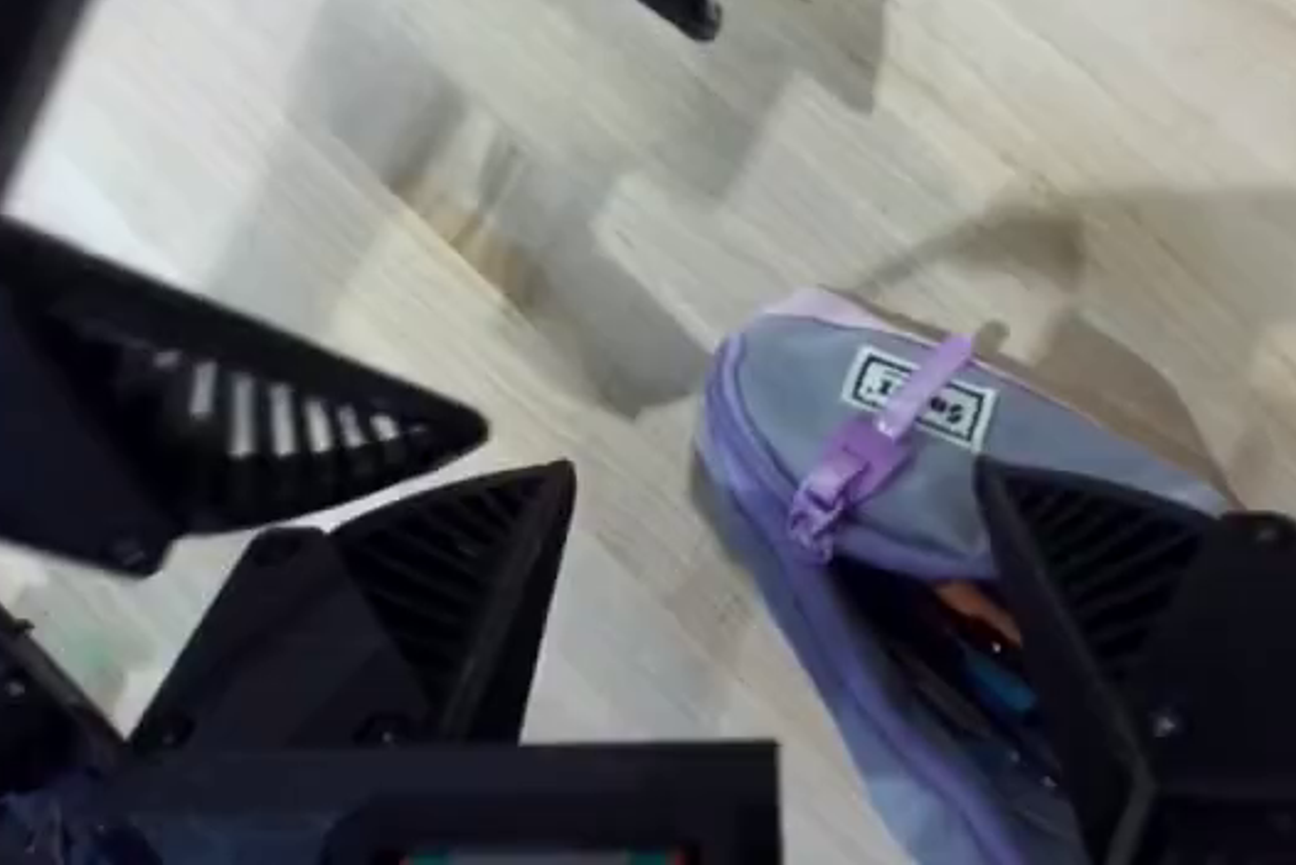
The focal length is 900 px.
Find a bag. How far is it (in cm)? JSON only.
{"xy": [856, 410], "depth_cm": 24.0}
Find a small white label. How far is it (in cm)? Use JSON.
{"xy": [959, 412], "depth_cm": 24.2}
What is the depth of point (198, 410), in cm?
16.7
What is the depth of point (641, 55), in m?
0.308
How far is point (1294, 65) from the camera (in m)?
0.257
